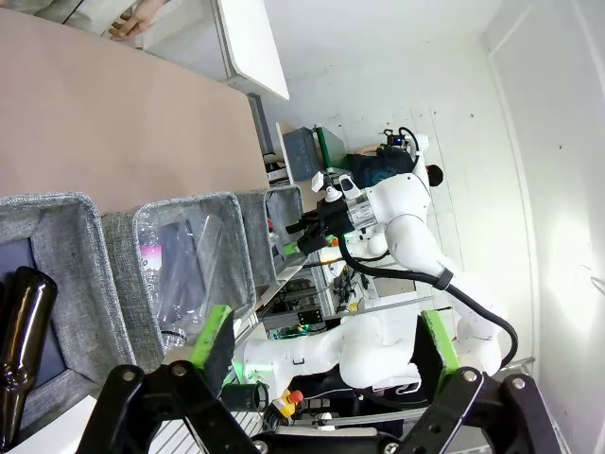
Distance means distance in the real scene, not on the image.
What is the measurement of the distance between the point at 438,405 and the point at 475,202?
12.195ft

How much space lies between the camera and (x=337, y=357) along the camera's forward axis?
3.262 feet

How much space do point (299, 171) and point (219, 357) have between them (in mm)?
1954

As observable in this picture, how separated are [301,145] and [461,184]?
211.7 centimetres

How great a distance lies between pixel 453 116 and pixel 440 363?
146.20 inches

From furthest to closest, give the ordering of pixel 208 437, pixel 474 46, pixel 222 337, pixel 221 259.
pixel 474 46 > pixel 221 259 > pixel 222 337 > pixel 208 437

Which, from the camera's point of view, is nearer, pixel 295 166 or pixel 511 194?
pixel 295 166

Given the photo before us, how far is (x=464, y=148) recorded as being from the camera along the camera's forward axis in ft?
10.554

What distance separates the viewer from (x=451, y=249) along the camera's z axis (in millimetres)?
3387

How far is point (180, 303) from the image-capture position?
24.77 inches

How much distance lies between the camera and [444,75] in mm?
3136

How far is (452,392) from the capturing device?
0.083m

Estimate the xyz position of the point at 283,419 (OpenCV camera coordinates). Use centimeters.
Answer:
(-4.6, 72.3, 120.9)

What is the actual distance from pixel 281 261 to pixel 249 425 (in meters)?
0.555

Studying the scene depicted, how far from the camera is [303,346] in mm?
1038

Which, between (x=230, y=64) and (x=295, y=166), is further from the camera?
(x=295, y=166)

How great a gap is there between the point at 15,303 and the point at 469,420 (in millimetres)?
371

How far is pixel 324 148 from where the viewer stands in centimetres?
214.3

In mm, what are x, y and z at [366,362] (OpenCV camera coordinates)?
(195, 350, 881)

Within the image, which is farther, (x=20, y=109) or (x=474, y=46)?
(x=474, y=46)

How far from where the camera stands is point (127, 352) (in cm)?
36.0

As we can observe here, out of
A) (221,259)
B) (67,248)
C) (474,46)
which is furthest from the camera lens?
(474,46)

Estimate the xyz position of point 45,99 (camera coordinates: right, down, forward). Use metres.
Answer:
(-0.375, -0.202, 0.391)
